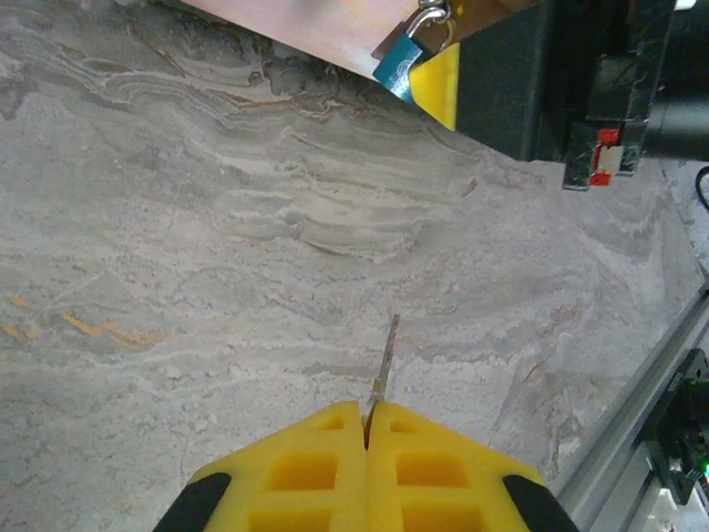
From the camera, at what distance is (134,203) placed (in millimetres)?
160

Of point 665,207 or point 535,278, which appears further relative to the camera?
point 665,207

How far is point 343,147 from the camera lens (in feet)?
0.77

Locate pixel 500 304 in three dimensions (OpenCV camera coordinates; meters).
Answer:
(0.098, 0.025, 0.287)

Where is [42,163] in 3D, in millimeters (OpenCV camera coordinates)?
(-104, -35, 145)

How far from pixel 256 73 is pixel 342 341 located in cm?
13.6

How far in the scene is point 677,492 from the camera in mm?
355

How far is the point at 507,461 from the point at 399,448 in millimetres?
17

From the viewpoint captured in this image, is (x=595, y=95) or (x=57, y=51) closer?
(x=595, y=95)

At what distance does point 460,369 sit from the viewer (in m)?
0.25

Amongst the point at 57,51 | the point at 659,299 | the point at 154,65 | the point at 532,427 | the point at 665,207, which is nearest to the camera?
the point at 57,51

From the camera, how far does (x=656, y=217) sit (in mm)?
538

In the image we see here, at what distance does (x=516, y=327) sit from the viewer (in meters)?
0.29

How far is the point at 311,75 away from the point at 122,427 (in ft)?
0.62

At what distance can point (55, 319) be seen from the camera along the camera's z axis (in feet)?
0.45

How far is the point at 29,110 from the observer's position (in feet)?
0.48

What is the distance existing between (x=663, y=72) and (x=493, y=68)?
0.171ft
